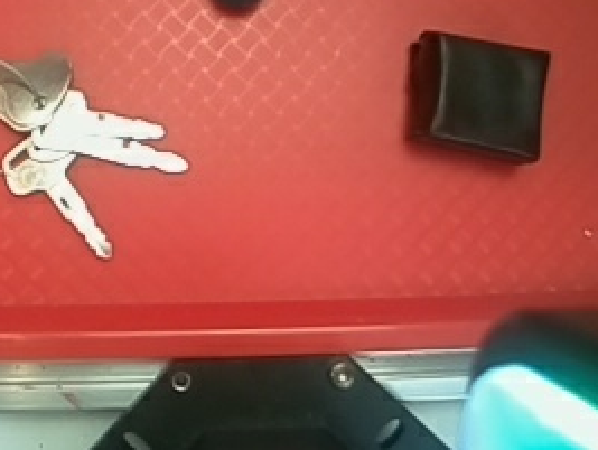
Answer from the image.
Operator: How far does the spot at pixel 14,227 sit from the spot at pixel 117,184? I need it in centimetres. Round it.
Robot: 4 cm
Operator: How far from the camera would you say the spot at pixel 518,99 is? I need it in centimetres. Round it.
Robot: 29 cm
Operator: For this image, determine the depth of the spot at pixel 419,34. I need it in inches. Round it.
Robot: 12 in
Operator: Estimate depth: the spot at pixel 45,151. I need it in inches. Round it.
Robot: 11 in
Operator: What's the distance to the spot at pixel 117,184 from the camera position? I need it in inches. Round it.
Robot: 11 in
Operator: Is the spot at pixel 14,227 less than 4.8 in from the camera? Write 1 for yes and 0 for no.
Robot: 0
